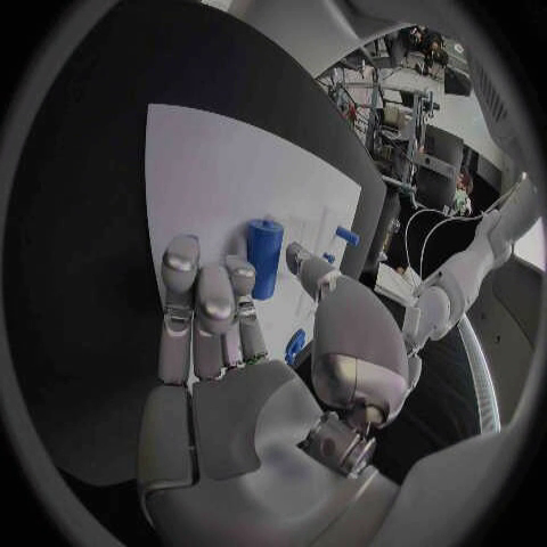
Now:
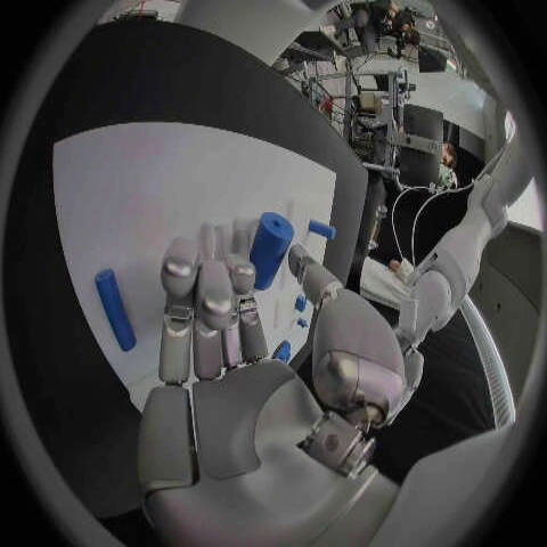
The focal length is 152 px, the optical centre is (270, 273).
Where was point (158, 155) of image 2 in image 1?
[243, 151]
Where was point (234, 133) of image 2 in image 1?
[296, 146]
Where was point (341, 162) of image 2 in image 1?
[365, 177]
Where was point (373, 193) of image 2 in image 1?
[389, 206]
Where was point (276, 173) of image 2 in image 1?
[319, 183]
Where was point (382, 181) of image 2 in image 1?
[398, 196]
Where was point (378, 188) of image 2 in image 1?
[394, 203]
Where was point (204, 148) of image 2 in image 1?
[275, 154]
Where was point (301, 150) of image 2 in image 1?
[338, 166]
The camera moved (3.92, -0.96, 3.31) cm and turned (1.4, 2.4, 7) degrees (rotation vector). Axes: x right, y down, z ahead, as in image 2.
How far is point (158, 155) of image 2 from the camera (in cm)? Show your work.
Match in image 1: (243, 151)
Lens distortion: too large to triangulate
Estimated depth ≈ 7.4 cm
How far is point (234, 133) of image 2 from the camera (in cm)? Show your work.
Match in image 1: (296, 146)
Lens distortion: too large to triangulate
Estimated depth ≈ 10.7 cm
